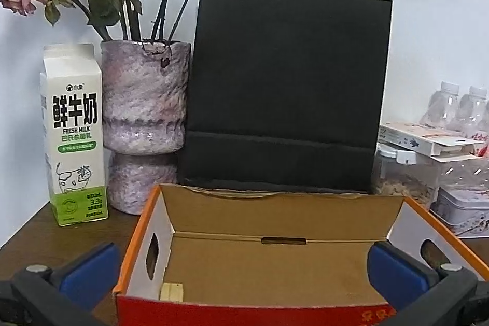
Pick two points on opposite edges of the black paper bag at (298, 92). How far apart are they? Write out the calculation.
Actual size ≈ 24.9 cm
Edge pixels: (189, 79), (380, 103)
Apparent size = √((380 − 189)² + (103 − 79)²) = 193 px
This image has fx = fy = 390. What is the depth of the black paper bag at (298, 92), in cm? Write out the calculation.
Distance = focal length × actual size ÷ apparent size = 390 × 24.9 ÷ 193 = 50.3 cm
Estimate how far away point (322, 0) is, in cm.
45.9
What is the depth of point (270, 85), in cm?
48.7
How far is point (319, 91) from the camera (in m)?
0.49
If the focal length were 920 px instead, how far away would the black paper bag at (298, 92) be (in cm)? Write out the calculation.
Distance = focal length × actual size ÷ apparent size = 920 × 24.9 ÷ 193 = 118.7 cm
